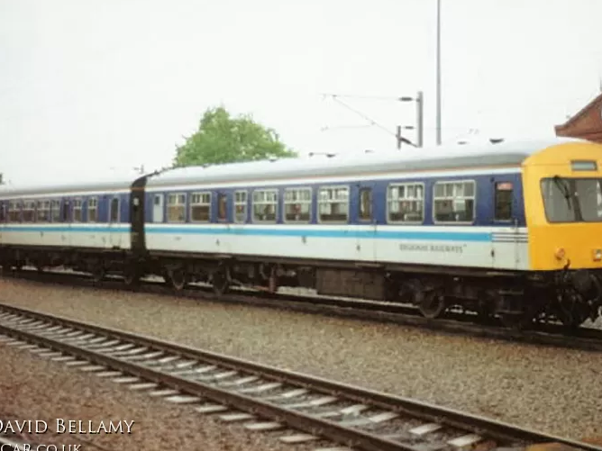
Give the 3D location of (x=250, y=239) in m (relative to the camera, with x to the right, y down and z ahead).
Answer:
(-1.19, 0.31, 20.84)

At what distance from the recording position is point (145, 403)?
398 inches

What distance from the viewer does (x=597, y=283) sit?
14300mm

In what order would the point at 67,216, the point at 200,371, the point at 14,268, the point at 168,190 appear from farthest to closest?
the point at 14,268
the point at 67,216
the point at 168,190
the point at 200,371

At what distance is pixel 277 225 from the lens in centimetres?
1994

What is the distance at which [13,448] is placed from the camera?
694 centimetres

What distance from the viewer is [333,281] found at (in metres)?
18.8

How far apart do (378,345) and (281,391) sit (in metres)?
3.61

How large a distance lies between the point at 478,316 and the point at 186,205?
915 cm

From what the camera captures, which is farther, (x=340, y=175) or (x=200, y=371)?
(x=340, y=175)

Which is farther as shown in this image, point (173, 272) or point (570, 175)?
point (173, 272)

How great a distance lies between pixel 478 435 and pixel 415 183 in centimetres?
875

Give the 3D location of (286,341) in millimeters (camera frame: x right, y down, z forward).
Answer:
(-244, 1905, 14654)

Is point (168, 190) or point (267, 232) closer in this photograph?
point (267, 232)

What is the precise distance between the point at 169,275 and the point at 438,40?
11.1m

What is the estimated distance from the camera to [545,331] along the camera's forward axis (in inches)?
599

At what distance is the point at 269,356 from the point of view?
13.3 meters

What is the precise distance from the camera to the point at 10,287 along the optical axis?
2650 cm

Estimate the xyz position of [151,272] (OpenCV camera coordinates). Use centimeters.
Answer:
(-433, 136, 2603)

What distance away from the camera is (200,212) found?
22774 millimetres

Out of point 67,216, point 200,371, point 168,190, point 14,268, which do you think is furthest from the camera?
point 14,268

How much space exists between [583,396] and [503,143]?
6.24m

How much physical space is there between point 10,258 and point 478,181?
2286 centimetres
